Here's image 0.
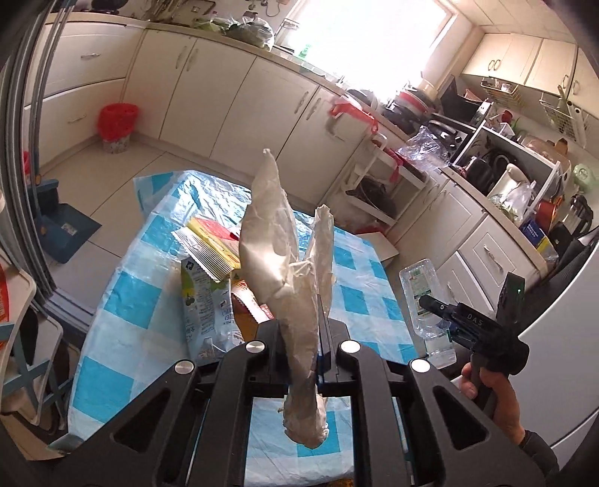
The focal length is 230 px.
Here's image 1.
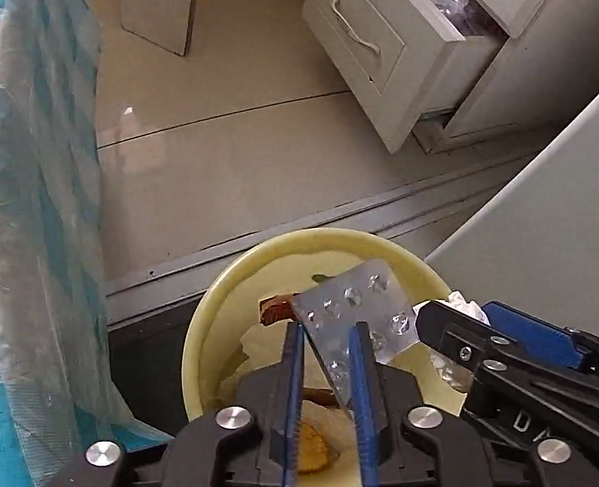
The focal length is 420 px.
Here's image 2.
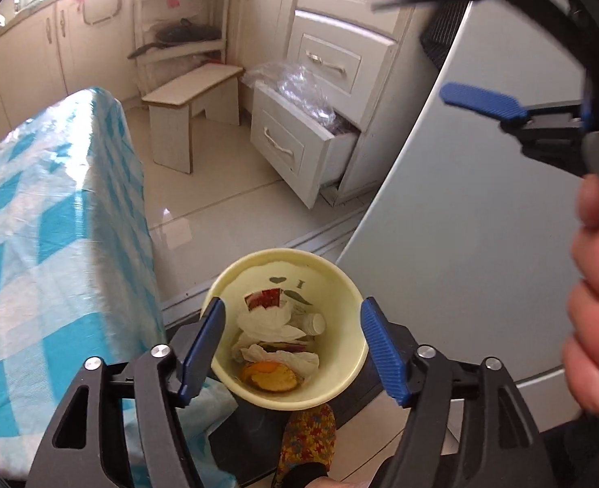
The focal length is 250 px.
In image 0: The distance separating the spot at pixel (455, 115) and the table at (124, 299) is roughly one thousand nine hundred seventy-seven millimetres.
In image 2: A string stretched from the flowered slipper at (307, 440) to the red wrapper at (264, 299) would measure two hundred seventy-seven millimetres.
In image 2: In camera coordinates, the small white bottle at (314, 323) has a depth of four hundred eleven millimetres.
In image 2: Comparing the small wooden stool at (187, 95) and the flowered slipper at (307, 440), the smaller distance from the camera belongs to the flowered slipper.
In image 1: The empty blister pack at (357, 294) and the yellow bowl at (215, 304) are one hundred fifty millimetres apart.
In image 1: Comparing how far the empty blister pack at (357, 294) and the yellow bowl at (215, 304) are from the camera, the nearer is the empty blister pack.
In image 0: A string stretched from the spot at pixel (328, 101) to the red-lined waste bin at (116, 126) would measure one thousand one hundred forty-eight millimetres.
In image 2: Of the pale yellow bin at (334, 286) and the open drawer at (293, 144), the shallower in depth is the pale yellow bin.
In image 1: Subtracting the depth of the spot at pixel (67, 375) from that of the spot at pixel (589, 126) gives one hundred five millimetres.
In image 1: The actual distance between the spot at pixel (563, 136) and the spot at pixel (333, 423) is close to three hundred forty-one millimetres.
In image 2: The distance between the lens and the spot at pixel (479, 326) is two hundred ninety millimetres.
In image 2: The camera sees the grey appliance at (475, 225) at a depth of two hundred forty-eight millimetres.
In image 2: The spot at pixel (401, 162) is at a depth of two hundred ninety-seven millimetres.
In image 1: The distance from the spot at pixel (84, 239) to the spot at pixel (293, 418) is two hundred seventy-five millimetres.
